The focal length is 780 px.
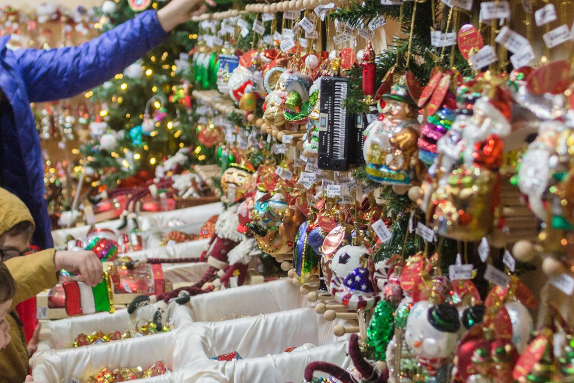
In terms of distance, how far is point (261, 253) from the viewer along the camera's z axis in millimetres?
2753

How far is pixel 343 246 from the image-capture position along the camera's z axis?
1.71 metres

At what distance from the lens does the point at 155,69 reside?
4.87 metres

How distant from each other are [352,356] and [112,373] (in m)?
0.99

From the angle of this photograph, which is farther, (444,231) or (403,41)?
(403,41)

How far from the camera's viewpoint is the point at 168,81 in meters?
4.88

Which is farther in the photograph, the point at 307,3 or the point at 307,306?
the point at 307,306

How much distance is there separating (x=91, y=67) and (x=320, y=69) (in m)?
1.38

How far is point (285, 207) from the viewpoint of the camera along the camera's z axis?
2205 mm

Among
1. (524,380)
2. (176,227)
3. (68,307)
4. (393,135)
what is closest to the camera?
(524,380)

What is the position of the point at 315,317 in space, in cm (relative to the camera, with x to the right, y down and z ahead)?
(8, 38, 236)

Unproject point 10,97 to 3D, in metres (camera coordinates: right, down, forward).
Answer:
(-0.97, -0.33, 2.68)

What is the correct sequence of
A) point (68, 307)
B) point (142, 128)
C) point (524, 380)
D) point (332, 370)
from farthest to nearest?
point (142, 128)
point (68, 307)
point (332, 370)
point (524, 380)

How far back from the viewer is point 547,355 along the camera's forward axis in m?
1.04

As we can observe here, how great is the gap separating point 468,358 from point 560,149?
0.38 metres

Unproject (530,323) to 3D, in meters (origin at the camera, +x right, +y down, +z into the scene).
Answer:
(0.35, 0.19, 1.14)

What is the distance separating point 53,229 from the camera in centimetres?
440

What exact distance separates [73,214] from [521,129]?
373 centimetres

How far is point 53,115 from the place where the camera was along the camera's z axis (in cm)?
536

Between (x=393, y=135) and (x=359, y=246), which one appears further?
(x=359, y=246)

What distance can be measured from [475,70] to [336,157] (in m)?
0.44

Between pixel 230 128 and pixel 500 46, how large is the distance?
2.03 meters

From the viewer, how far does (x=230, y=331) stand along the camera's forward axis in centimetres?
232
